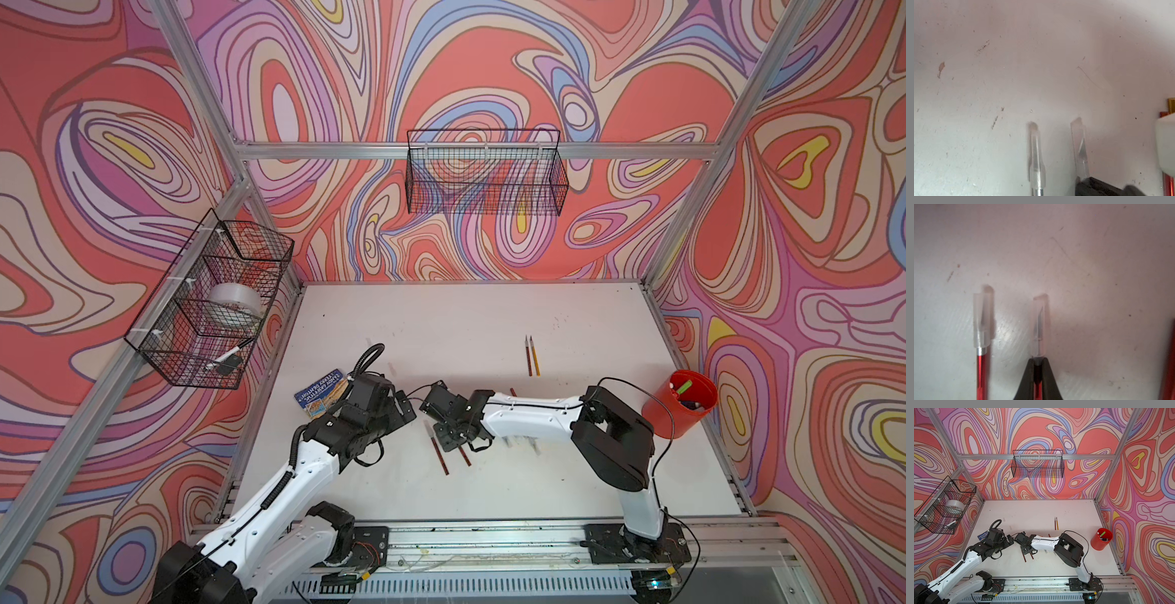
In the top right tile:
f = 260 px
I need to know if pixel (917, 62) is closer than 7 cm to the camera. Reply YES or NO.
NO

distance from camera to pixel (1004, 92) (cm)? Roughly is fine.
~20 cm

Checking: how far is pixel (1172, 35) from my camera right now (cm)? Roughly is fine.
~30 cm

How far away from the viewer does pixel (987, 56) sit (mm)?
~185 mm

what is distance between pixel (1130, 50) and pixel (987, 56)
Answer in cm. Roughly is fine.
~15 cm

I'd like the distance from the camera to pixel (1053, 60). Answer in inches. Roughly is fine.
~9 in

